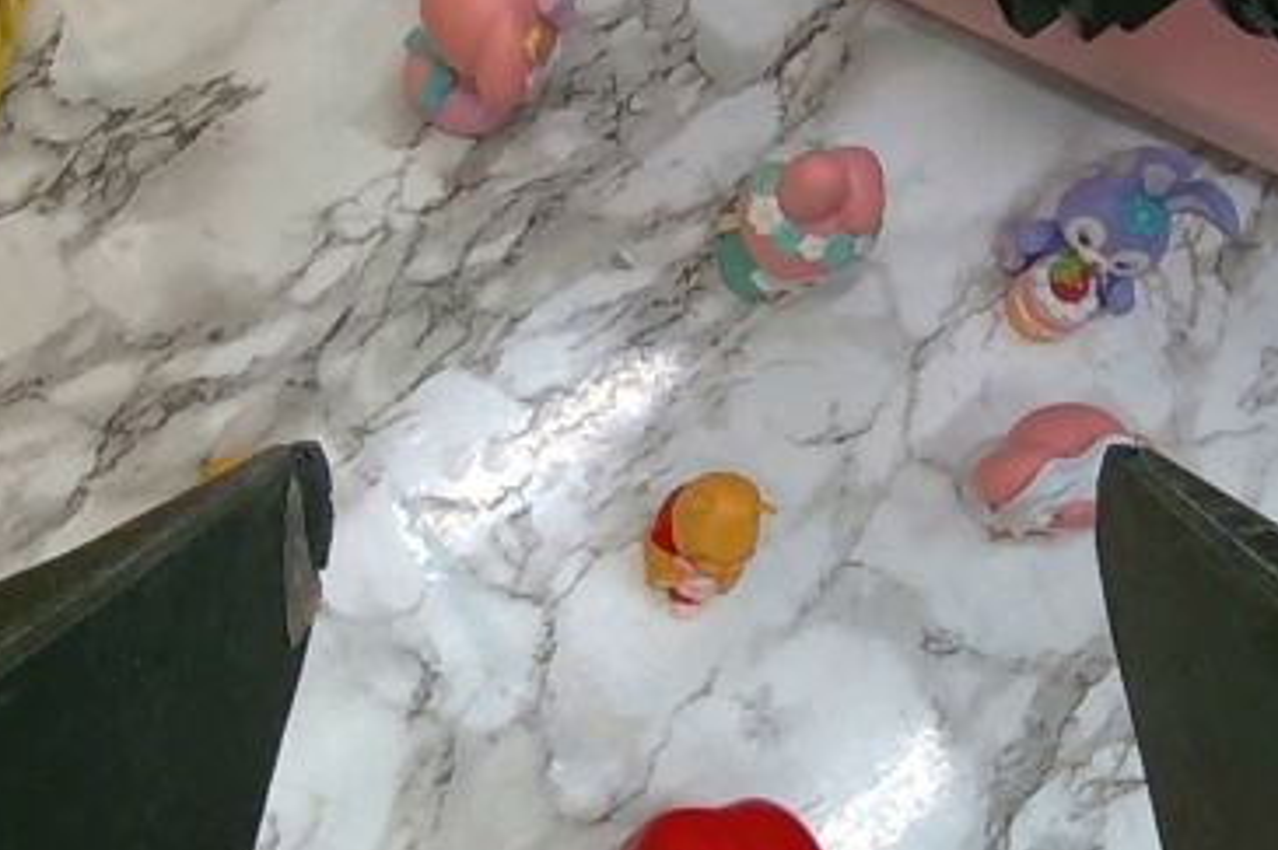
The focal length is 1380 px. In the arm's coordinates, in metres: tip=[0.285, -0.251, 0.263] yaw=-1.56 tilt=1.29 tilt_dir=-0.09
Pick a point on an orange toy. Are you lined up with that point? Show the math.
Orange toy: at (705, 533)
Where the gripper would land, going straight down: (456, 719)
Gap right in the picture ≈ 0.056 m
Gap up in the picture ≈ 0.044 m
Picture right, in the arm's axes = (cos(yaw), sin(yaw)) = (cos(-1.56), sin(-1.56)) = (0.011, -1.000)
Picture up, in the arm's axes = (-sin(yaw), cos(yaw)) = (1.000, 0.011)
Move = gap right × picture right + gap up × picture up = 0.056 × (0.011, -1.000) + 0.044 × (1.000, 0.011) = (0.045, -0.056) m
Goal = tip + move = (0.285, -0.251) + (0.045, -0.056) = (0.330, -0.307) m
Length of the move = √(0.045² + (-0.056)²) = 0.072 m
Lined up (within 0.02 m)? 0.072 ≥ 0.02, so no
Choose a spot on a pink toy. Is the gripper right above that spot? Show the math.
Pink toy: at (495, 1)
Where the gripper would land, going straight down: (456, 719)
Gap right in the picture ≈ -0.012 m (as if seen from straight overhead; perspective puts the point's pixel right of the landing spot)
Gap up in the picture ≈ 0.184 m
Picture right, in the arm's axes = (cos(yaw), sin(yaw)) = (cos(-1.56), sin(-1.56)) = (0.011, -1.000)
Picture up, in the arm's axes = (-sin(yaw), cos(yaw)) = (1.000, 0.011)
Move = gap right × picture right + gap up × picture up = -0.012 × (0.011, -1.000) + 0.184 × (1.000, 0.011) = (0.184, 0.014) m
Goal = tip + move = (0.285, -0.251) + (0.184, 0.014) = (0.469, -0.237) m
Length of the move = √(0.184² + 0.014²) = 0.185 m
Lined up (within 0.02 m)? 0.185 ≥ 0.02, so no
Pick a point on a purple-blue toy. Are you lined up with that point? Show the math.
Purple-blue toy: at (1080, 257)
Where the gripper would land, going straight down: (456, 719)
Gap right in the picture ≈ 0.180 m
Gap up in the picture ≈ 0.144 m
Picture right, in the arm's axes = (cos(yaw), sin(yaw)) = (cos(-1.56), sin(-1.56)) = (0.011, -1.000)
Picture up, in the arm's axes = (-sin(yaw), cos(yaw)) = (1.000, 0.011)
Move = gap right × picture right + gap up × picture up = 0.180 × (0.011, -1.000) + 0.144 × (1.000, 0.011) = (0.146, -0.178) m
Goal = tip + move = (0.285, -0.251) + (0.146, -0.178) = (0.431, -0.429) m
Length of the move = √(0.146² + (-0.178)²) = 0.230 m
Lined up (within 0.02 m)? 0.230 ≥ 0.02, so no
